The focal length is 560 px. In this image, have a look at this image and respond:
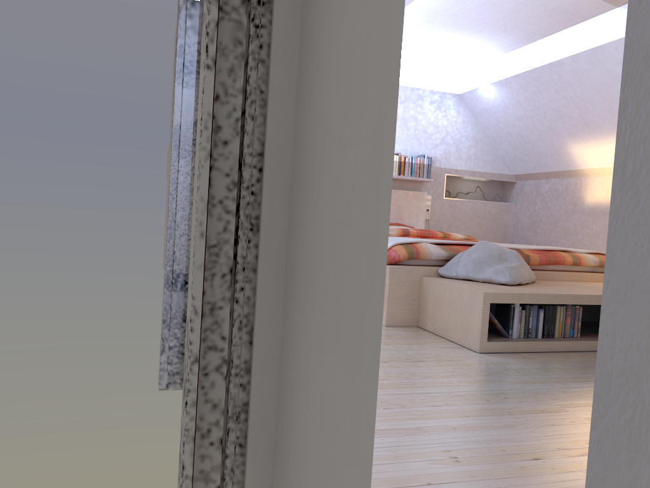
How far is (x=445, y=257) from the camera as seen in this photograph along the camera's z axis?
138 inches

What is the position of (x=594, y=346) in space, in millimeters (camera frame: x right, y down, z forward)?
(1440, 548, 3009)

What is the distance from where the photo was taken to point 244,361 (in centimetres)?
109

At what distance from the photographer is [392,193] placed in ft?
21.3

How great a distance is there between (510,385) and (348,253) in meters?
1.75

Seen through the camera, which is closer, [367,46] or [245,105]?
[367,46]

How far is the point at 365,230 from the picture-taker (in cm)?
70

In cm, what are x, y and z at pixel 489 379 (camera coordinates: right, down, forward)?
(68, 56, 232)

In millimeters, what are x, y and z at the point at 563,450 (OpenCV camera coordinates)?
(683, 592, 1612)

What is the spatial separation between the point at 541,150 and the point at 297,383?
6.03 meters

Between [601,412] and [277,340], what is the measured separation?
1.83 feet

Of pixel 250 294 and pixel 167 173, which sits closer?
pixel 250 294

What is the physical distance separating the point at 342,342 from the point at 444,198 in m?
6.25

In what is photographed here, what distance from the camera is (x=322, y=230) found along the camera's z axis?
863 mm

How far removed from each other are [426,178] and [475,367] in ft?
13.9

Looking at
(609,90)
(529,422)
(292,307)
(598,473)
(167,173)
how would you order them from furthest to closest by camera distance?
(167,173) → (609,90) → (529,422) → (292,307) → (598,473)

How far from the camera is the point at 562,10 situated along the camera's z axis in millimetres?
4473

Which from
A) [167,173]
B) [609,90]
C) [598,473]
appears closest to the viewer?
[598,473]

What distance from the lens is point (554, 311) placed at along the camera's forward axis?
3.01 m

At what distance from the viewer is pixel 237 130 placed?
1049 mm

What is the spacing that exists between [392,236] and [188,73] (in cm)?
371

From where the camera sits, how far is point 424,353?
2.71 m

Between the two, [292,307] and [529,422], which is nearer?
[292,307]
